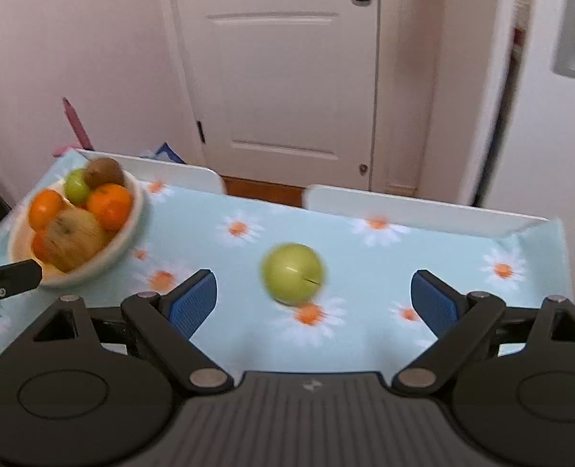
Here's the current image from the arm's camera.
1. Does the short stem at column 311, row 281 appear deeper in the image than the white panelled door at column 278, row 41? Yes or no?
no
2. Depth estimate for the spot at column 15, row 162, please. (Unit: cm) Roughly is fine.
75 centimeters
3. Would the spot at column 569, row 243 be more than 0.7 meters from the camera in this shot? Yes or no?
no
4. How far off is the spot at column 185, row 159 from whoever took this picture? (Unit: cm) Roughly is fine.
157 centimeters
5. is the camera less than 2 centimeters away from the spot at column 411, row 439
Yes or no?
no
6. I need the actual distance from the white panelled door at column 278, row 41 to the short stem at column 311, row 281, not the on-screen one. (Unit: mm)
1077 millimeters
